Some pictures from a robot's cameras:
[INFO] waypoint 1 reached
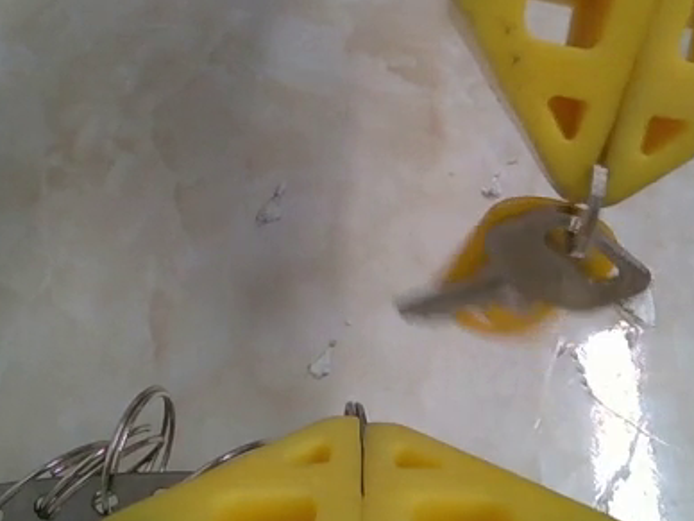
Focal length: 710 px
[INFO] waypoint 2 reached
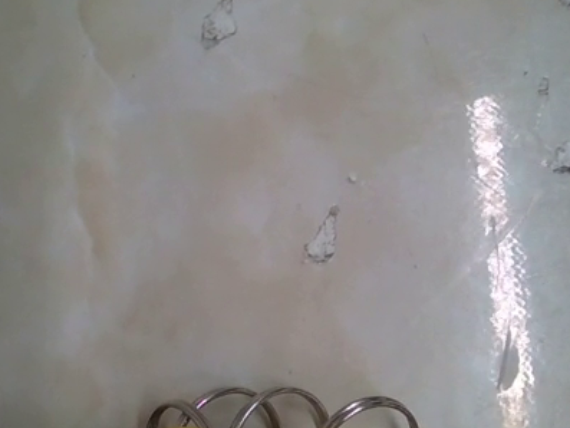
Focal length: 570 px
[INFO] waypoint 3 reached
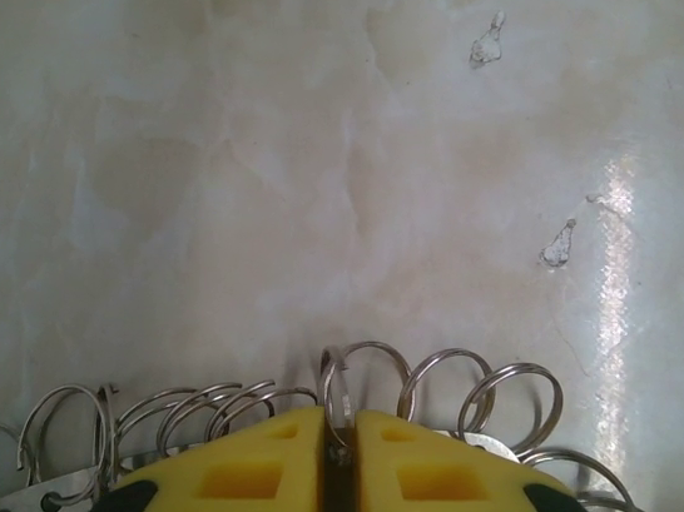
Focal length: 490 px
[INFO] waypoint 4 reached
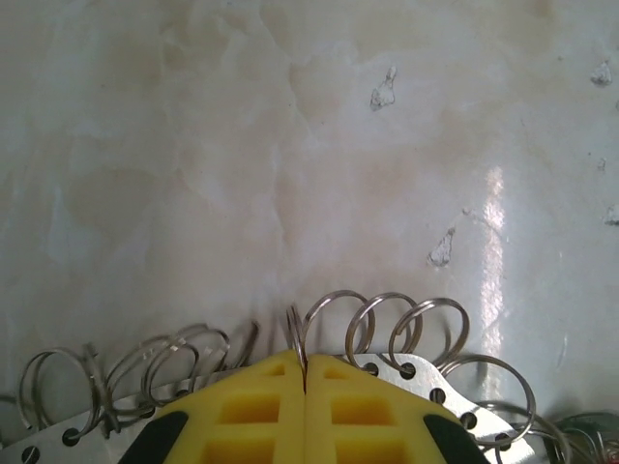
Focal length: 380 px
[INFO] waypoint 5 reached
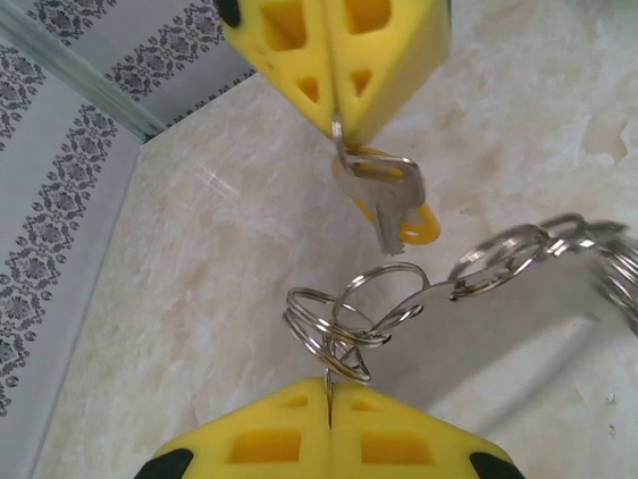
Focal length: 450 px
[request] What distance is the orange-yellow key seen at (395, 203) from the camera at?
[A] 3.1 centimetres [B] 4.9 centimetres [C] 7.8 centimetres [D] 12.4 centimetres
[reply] D
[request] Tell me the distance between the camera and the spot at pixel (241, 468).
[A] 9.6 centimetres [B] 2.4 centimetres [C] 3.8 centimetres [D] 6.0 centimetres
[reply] D
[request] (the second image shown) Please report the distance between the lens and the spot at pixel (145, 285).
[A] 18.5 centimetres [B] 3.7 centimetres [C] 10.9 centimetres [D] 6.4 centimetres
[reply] C
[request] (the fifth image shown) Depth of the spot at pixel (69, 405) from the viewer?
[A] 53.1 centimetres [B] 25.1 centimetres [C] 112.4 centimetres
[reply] A
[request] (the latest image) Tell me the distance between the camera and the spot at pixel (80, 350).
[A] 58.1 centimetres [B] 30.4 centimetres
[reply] A
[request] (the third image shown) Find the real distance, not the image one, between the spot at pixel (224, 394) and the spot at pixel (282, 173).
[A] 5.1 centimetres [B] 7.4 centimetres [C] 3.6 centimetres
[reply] A
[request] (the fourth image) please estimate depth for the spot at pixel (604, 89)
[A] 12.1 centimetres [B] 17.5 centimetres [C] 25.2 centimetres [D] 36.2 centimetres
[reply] A
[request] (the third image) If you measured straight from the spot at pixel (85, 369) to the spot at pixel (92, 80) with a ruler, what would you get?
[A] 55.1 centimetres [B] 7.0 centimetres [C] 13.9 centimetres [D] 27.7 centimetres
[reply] B
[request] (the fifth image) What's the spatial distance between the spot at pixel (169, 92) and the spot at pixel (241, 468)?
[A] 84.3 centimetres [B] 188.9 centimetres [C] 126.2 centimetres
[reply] A
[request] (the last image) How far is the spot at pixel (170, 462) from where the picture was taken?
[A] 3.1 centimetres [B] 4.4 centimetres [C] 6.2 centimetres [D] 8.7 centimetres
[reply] C
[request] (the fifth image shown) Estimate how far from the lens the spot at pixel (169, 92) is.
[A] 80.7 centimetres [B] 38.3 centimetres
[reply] A
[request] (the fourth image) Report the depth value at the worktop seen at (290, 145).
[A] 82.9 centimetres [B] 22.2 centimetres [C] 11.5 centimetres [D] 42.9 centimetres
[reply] C
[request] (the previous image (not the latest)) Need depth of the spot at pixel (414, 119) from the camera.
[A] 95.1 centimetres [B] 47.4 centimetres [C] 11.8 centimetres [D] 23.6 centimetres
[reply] C
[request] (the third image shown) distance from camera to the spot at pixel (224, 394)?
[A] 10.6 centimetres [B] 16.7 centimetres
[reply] A
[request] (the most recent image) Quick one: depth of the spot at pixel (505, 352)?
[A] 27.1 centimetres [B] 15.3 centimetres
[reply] A
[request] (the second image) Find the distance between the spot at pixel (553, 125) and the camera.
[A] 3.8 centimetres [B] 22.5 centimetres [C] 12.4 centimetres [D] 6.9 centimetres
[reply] C
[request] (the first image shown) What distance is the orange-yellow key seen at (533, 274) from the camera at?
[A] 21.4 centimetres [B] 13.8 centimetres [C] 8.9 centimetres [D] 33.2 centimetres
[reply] A
